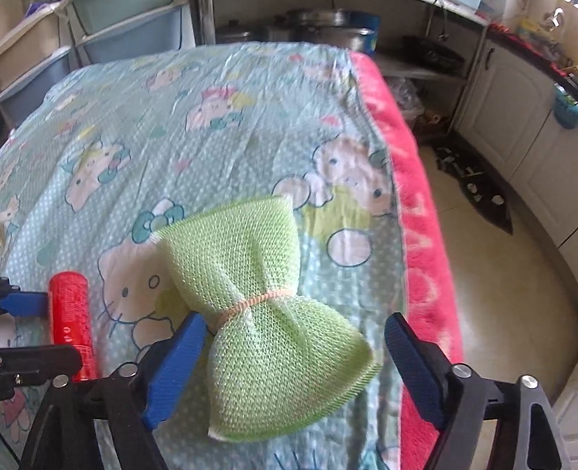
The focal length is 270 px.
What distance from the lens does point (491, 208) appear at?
0.950 meters

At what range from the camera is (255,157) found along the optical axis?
8.58 inches

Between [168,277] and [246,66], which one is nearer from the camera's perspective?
[168,277]

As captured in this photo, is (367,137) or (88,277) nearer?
(88,277)

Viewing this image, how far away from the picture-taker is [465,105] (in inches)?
39.96

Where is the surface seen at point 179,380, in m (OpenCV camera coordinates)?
(-0.041, 0.053, 0.082)

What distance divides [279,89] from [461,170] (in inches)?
45.27

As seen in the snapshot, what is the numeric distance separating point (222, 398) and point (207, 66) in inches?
18.00

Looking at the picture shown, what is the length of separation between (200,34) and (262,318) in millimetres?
776

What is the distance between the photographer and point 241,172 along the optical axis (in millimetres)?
208

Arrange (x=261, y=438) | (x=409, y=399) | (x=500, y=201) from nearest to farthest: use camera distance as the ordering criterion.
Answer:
(x=261, y=438), (x=409, y=399), (x=500, y=201)

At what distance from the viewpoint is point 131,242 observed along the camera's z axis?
17.0 cm

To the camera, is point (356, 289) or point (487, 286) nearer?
point (356, 289)

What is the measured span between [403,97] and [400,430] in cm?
110.5

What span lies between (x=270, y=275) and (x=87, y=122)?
39.0 centimetres

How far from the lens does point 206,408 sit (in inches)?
4.47

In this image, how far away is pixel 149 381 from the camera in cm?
6.5

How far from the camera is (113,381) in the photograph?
0.061m

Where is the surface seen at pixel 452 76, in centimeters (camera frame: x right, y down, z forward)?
(74.6, -74.7, 88.8)

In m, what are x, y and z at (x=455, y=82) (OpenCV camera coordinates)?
(0.773, -0.731, 0.909)

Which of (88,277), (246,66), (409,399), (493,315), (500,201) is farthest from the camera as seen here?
(500,201)

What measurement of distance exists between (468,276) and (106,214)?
995 mm

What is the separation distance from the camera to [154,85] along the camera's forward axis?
1.100 ft
